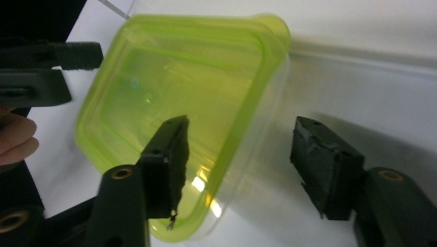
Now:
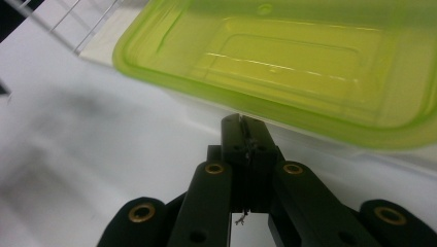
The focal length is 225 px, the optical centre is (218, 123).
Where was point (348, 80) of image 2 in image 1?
moved
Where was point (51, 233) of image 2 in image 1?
hidden
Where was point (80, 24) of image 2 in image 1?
out of view
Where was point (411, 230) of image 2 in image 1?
on the gripper
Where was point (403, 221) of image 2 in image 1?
on the gripper
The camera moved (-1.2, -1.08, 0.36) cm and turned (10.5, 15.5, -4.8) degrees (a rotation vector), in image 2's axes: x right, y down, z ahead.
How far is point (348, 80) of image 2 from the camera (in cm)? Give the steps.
In image 1: it moved, so can't triangulate
Depth by eye ≈ 12.0 cm
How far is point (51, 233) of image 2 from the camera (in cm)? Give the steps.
In image 1: hidden, so can't triangulate
Depth by eye ≈ 16.0 cm
